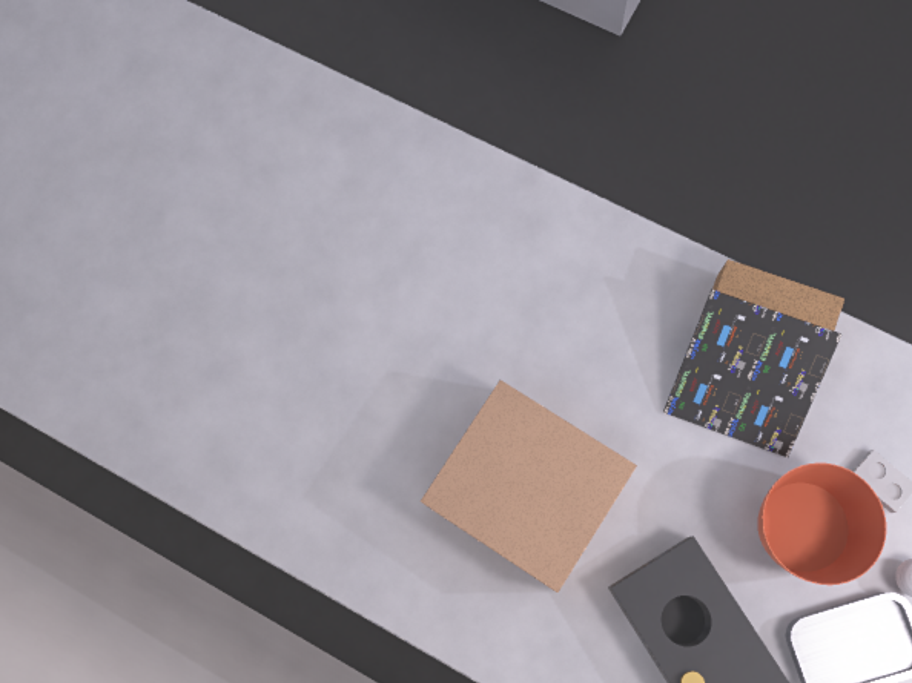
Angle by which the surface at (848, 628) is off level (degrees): 0
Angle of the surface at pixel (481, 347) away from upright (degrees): 90
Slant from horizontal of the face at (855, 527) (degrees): 78
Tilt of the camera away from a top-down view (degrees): 14
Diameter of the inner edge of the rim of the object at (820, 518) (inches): 4.9
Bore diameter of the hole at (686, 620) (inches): 2.1
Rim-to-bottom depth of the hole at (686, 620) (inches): 1.6
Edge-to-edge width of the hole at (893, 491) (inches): 0.7
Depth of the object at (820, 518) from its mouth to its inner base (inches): 3.0
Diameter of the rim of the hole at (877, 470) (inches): 0.8
